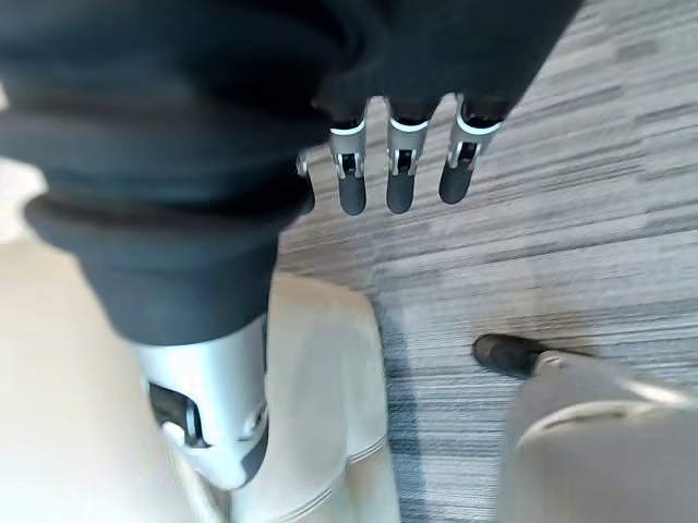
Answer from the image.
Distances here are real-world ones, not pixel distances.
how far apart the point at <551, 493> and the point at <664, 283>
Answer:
53.1 cm.
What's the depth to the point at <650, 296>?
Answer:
49.5 cm.
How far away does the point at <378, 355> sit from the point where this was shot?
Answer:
57.9 cm.
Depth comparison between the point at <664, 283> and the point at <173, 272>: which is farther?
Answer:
The point at <664, 283>.
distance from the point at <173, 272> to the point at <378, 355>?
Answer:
55.3 cm.
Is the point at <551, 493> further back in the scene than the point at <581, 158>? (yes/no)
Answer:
No.
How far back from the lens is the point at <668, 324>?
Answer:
48.5 cm.
